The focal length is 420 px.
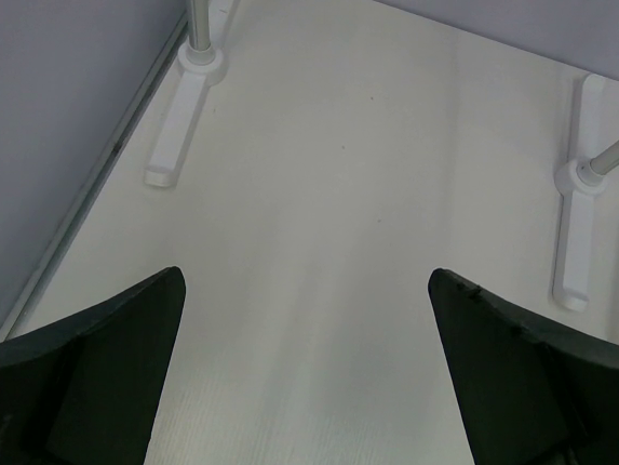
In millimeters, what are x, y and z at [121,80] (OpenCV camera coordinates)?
(-234, -189, 522)

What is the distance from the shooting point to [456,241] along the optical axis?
0.50m

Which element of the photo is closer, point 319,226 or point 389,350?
point 389,350

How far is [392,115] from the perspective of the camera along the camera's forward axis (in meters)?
0.56

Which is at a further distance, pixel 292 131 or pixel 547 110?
pixel 547 110

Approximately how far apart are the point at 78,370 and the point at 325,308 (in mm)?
378

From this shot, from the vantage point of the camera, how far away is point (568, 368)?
0.239 ft

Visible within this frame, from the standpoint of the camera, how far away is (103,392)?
0.312 ft

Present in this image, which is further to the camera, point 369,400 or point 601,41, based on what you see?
point 601,41

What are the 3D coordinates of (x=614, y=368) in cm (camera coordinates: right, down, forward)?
(5.0, 2.2, 6.8)

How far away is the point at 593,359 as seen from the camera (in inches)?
2.92

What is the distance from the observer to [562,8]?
0.56m

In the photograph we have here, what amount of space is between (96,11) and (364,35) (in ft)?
1.15

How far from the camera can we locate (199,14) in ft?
1.50

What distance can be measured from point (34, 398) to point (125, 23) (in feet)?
1.74

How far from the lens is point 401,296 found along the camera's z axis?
0.47 m

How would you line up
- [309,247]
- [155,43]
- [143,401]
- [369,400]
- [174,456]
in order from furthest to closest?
[155,43] > [309,247] > [369,400] > [174,456] > [143,401]

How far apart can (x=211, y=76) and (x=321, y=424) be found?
0.42 metres

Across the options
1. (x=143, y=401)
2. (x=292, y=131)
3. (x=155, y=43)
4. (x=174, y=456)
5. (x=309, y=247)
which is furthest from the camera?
(x=155, y=43)

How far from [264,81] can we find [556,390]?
538 millimetres

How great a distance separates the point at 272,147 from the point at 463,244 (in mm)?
260

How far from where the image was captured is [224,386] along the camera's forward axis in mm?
414

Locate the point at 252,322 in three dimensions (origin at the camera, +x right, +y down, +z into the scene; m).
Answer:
(-0.059, 0.093, 0.440)
